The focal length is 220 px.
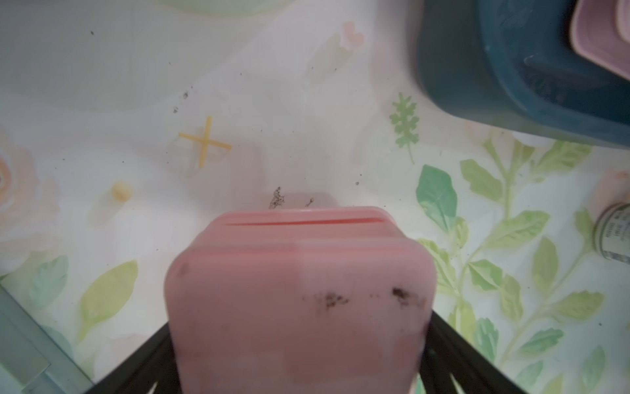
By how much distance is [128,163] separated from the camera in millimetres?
141

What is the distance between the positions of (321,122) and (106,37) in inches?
5.39

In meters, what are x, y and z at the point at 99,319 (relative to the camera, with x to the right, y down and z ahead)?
(-0.144, 0.083, 0.152)

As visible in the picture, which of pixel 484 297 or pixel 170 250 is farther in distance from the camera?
pixel 484 297

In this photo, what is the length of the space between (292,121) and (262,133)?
0.069 feet

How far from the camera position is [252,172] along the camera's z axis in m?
0.150

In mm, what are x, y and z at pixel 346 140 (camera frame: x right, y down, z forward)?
(26, -33, 154)

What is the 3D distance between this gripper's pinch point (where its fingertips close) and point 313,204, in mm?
75

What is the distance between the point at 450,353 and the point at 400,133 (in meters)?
0.124

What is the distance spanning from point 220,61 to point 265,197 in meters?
0.086

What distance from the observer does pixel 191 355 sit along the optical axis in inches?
2.84

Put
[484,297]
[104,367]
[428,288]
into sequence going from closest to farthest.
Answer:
[428,288], [104,367], [484,297]

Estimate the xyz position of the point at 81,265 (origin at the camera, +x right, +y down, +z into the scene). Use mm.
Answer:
(-150, 46, 146)

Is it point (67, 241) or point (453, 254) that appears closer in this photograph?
point (67, 241)

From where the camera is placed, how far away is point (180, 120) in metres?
0.141

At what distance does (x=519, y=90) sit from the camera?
8.6cm

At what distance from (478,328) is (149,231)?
0.267m

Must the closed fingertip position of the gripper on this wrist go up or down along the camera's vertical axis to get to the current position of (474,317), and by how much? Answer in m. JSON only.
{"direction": "down", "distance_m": 0.050}

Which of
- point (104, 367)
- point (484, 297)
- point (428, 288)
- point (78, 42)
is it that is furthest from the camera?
point (484, 297)

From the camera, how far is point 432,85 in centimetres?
13.9

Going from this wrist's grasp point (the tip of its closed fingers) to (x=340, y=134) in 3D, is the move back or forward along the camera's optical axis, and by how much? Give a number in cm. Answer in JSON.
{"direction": "forward", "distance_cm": 5.8}

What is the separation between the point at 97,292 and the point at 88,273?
0.043 feet

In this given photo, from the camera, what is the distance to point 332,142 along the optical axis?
0.503 feet

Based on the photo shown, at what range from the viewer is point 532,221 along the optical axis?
179mm

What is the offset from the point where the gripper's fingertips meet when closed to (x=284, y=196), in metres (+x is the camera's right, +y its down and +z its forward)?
(-0.016, -0.047, 0.059)

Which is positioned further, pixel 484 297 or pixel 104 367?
pixel 484 297

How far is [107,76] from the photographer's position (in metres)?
0.133
